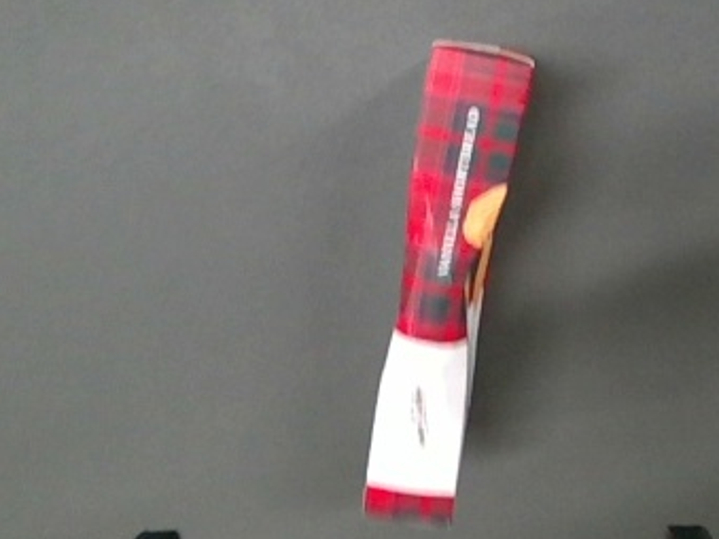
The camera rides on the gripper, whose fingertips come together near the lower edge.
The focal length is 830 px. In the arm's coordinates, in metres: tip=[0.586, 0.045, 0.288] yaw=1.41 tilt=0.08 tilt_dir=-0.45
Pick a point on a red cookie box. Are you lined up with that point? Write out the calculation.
Red cookie box: pixel (448, 291)
Spot straight below the gripper: (456, 297)
Offset right in the picture: about -0.003 m
Offset up in the picture: about 0.002 m
Picture right, in the arm's axes = (cos(yaw), sin(yaw)) = (cos(1.41), sin(1.41)) = (0.160, 0.987)
Picture up, in the arm's axes = (-sin(yaw), cos(yaw)) = (-0.987, 0.160)
Move = offset right * picture right + offset up * picture up = -0.003 * (0.160, 0.987) + 0.002 * (-0.987, 0.160) = (-0.002, -0.003) m
Goal = tip + move = (0.586, 0.045) + (-0.002, -0.003) = (0.584, 0.042) m
Length of the move = sqrt((-0.002)^2 + (-0.003)^2) = 0.004 m
Lined up (within 0.02 m)? 0.004 < 0.02, so yes
